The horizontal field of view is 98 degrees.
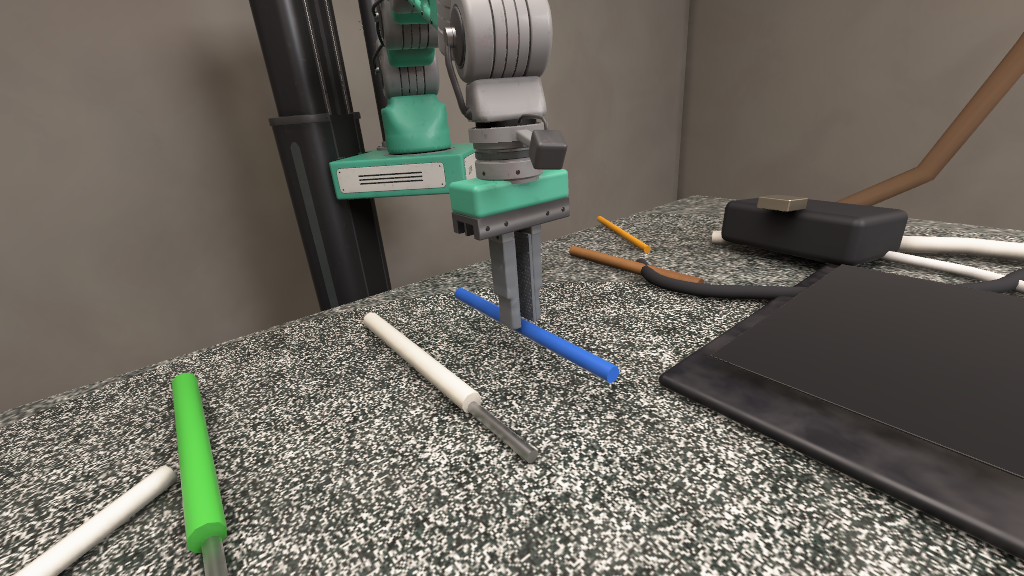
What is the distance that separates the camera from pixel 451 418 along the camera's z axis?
0.427 meters

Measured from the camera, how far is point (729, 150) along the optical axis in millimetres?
2232

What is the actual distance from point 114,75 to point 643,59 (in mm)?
1951

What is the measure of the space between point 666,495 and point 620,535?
0.166 feet

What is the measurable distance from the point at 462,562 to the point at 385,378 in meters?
0.250

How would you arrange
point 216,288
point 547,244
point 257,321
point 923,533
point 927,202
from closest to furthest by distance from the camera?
point 923,533 < point 547,244 < point 216,288 < point 257,321 < point 927,202

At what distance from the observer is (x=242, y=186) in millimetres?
1227

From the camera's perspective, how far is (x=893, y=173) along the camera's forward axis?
1759mm

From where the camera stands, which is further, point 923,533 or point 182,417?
point 182,417

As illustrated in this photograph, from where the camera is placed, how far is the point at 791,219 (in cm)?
69.9

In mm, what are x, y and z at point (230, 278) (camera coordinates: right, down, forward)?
(-804, -27, 1267)

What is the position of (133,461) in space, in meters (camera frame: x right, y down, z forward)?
(-0.346, 0.158, 0.405)

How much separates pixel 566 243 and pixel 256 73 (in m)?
0.963

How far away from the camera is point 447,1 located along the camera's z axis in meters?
0.399

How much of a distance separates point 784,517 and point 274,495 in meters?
0.380

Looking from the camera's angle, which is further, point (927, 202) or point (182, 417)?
point (927, 202)

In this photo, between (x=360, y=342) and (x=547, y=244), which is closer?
(x=360, y=342)

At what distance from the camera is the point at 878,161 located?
178.4 centimetres

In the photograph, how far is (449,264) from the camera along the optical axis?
170.9 cm

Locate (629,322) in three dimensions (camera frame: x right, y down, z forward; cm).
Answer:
(15.4, 4.5, 58.0)

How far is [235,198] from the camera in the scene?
4.018 ft

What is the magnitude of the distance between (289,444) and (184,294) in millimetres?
1061

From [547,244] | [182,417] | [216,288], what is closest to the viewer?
[182,417]
